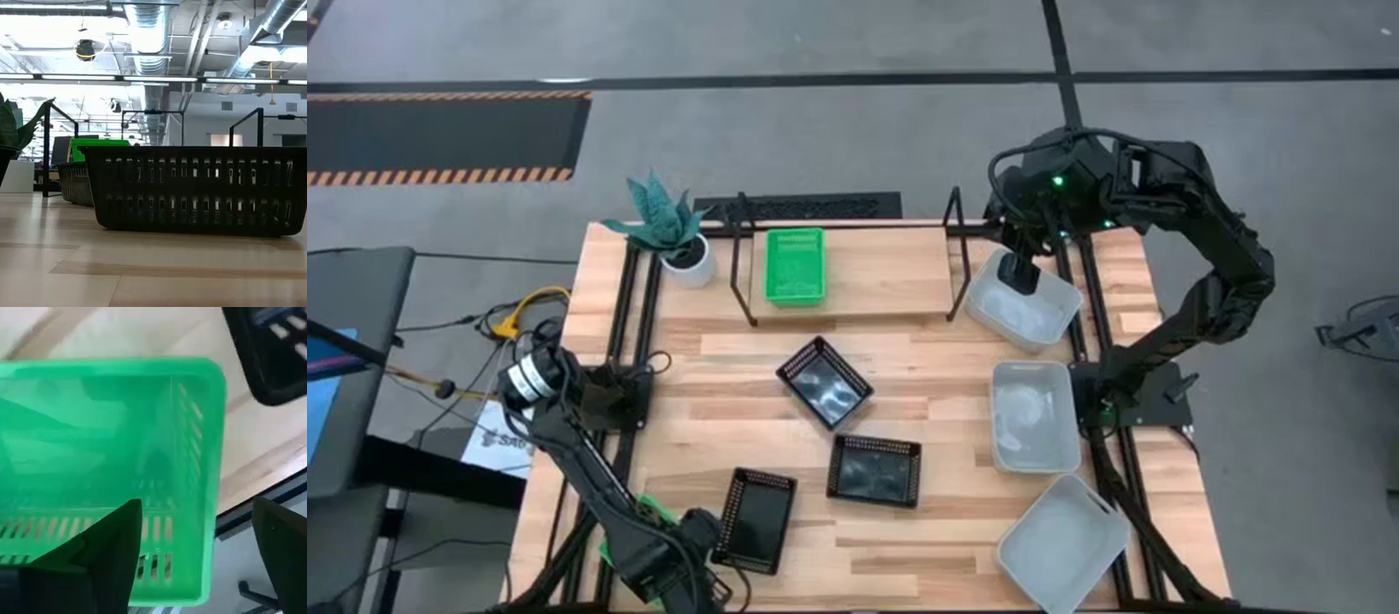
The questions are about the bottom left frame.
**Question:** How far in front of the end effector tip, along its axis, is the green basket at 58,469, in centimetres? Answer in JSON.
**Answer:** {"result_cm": 5.4}

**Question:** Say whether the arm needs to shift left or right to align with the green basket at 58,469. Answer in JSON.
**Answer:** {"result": "left"}

